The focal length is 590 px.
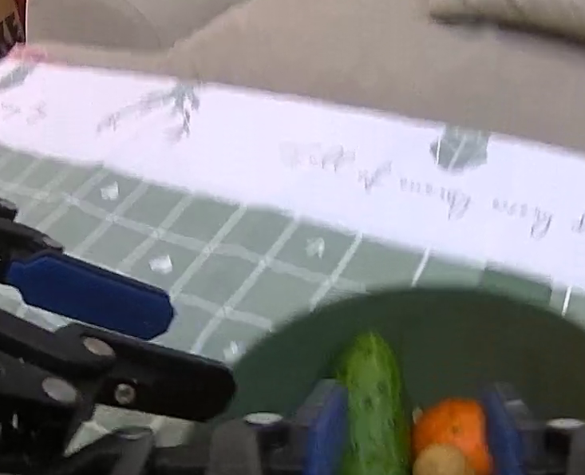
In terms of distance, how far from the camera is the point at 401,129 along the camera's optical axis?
492 mm

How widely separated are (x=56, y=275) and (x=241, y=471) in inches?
4.48

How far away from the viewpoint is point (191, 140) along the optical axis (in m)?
0.520

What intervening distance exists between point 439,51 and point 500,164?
19.4cm

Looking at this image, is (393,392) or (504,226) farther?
(504,226)

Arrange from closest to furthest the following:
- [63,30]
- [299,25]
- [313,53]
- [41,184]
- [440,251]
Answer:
[440,251], [41,184], [313,53], [299,25], [63,30]

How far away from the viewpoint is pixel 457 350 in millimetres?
260

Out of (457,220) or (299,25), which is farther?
(299,25)

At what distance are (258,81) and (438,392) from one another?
41.4 cm

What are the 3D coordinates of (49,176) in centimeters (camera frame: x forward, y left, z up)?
(51.2, 22.3, 5.5)

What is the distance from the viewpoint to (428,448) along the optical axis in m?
0.235

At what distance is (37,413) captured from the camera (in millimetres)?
98

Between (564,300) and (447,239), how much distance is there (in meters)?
0.090

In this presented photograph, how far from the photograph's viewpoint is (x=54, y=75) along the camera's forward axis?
26.96 inches

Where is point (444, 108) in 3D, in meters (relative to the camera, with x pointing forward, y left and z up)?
(0.514, -0.133, 0.116)

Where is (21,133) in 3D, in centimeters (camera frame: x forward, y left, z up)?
(58.6, 29.4, 10.9)

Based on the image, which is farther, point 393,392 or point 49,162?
point 49,162

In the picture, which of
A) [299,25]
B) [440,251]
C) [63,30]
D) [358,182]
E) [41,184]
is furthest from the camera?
[63,30]

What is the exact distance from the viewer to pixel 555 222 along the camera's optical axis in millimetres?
388

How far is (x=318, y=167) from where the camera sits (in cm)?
46.8

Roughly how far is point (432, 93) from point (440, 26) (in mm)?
133

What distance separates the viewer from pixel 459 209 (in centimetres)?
41.0

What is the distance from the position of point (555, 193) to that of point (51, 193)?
41.0 cm
